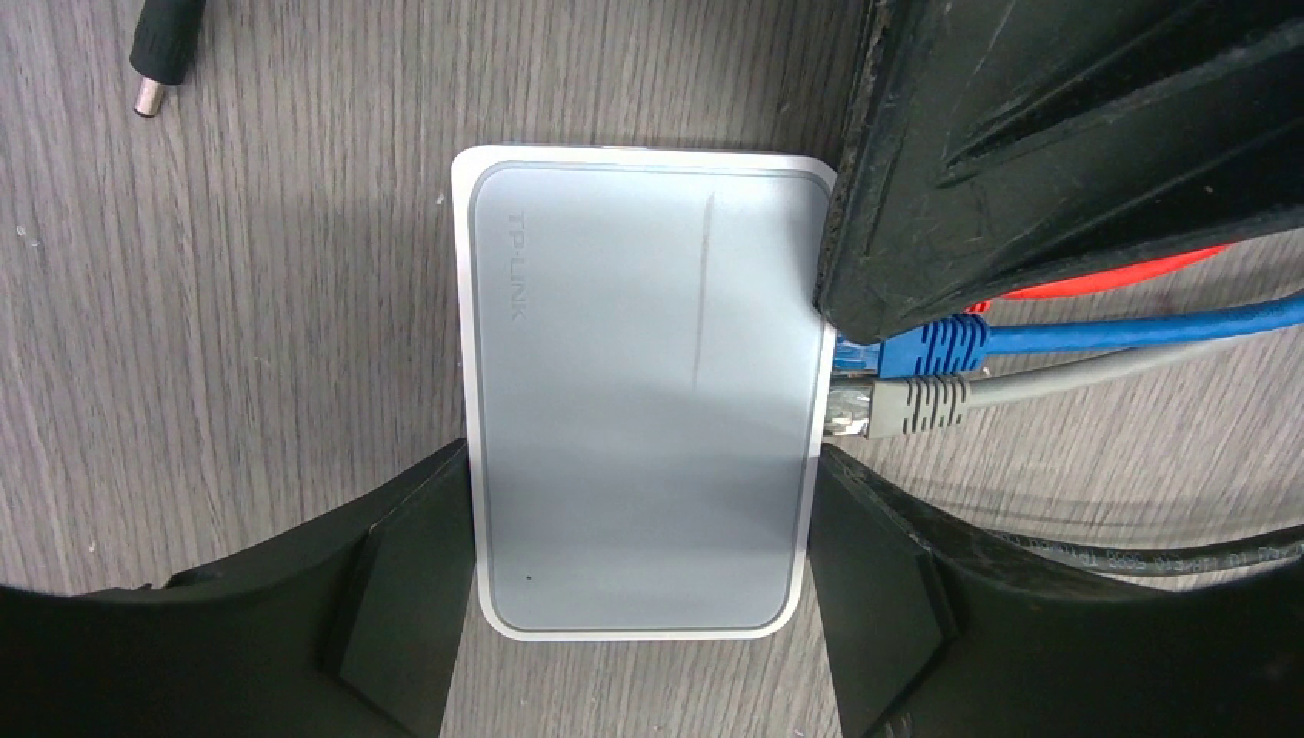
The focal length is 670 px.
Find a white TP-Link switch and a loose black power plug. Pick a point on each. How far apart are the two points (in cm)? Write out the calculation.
White TP-Link switch: pixel (638, 385), depth: about 12.4 cm
Loose black power plug: pixel (162, 54), depth: about 11.3 cm
Offset across the image: about 10.0 cm
Depth offset = 12.4 - 11.3 = 1.1 cm
Straight-line distance = sqrt(offset across the image^2 + depth offset^2) = sqrt(10.0^2 + 1.1^2) = 10.1 cm
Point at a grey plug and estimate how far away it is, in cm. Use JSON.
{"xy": [908, 403], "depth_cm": 13.8}
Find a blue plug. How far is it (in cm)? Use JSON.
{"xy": [923, 348], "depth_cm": 13.2}
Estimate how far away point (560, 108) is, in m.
0.129
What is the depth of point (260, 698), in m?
0.064
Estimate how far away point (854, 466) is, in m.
0.123
